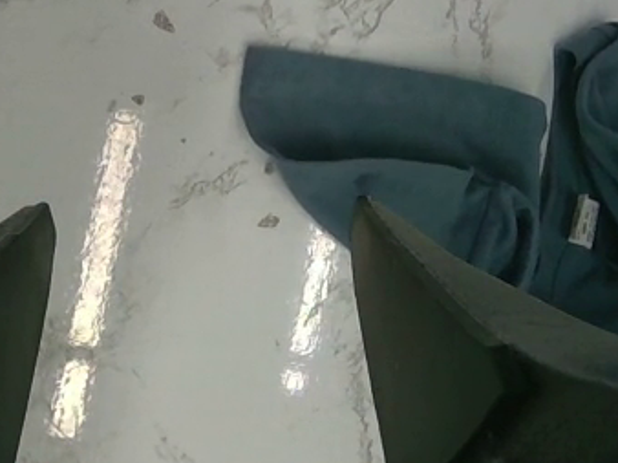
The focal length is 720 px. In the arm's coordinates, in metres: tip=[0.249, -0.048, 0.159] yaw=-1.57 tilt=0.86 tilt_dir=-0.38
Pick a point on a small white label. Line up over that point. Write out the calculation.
Small white label: at (578, 216)
Spot straight below the gripper: (53, 140)
Offset right in the picture ≈ 0.275 m
Offset up in the picture ≈ -0.052 m
Picture right, in the arm's axes = (cos(yaw), sin(yaw)) = (cos(-1.57), sin(-1.57)) = (0.001, -1.000)
Picture up, in the arm's axes = (-sin(yaw), cos(yaw)) = (1.000, 0.001)
Move = offset right × picture right + offset up × picture up = 0.275 × (0.001, -1.000) + (-0.052) × (1.000, 0.001) = (-0.052, -0.275) m
New position = tip + move = (0.249, -0.048) + (-0.052, -0.275) = (0.197, -0.323) m
Length of the move = √((-0.052)² + (-0.275)²) = 0.280 m
Already lined up (within 0.02 m)? 0.280 ≥ 0.02, so no
